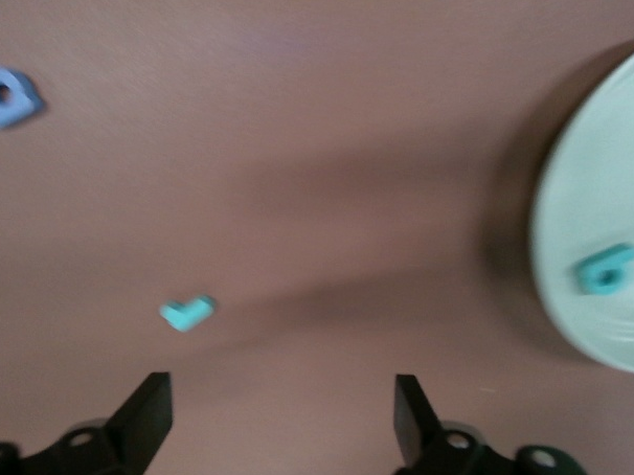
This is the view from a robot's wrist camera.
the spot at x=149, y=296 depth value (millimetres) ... 234
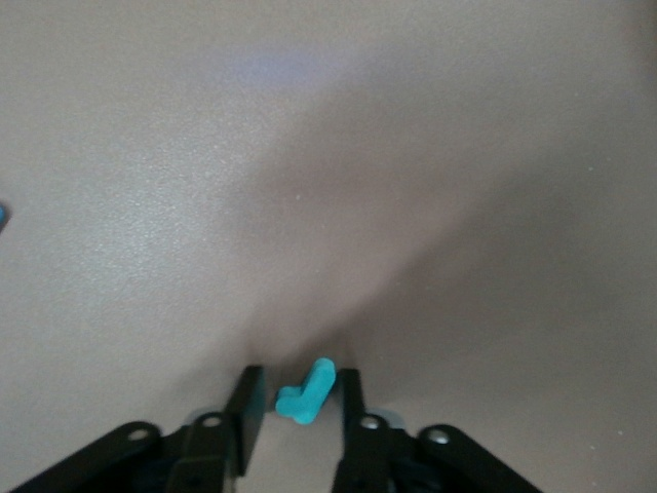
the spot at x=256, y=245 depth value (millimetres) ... 148
